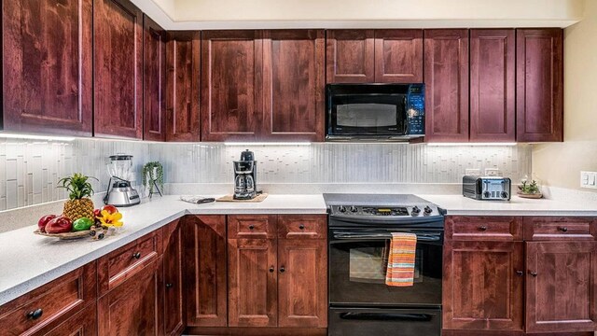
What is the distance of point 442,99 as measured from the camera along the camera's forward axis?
243cm

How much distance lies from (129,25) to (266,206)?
4.77 ft

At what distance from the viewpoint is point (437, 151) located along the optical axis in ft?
9.13

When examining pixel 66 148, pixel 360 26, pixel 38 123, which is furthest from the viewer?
pixel 360 26

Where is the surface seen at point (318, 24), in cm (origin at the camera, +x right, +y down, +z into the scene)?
(15, -106, 237)

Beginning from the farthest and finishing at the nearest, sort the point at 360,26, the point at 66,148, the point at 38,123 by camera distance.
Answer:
the point at 360,26, the point at 66,148, the point at 38,123

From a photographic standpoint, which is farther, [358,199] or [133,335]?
[358,199]

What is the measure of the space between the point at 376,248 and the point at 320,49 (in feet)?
4.94

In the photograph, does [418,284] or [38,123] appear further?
[418,284]

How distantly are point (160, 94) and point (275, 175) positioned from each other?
1115mm

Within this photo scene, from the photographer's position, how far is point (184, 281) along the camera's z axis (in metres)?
2.17

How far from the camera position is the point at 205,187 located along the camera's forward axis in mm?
2789

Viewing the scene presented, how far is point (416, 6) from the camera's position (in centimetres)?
230

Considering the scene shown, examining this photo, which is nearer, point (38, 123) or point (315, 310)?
point (38, 123)

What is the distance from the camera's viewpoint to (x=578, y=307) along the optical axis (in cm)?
210

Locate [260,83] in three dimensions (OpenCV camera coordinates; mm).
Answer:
(-289, -645, 2439)

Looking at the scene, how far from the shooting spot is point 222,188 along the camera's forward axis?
278 centimetres

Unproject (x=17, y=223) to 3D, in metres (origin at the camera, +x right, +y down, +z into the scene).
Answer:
(-1.42, 0.28, 1.61)

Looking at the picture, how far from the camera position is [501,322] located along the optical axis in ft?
6.98

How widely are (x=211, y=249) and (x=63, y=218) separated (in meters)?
0.95

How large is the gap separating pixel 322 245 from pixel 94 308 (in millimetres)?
1310

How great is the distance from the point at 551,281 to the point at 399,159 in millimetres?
1325

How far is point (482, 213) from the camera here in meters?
2.11
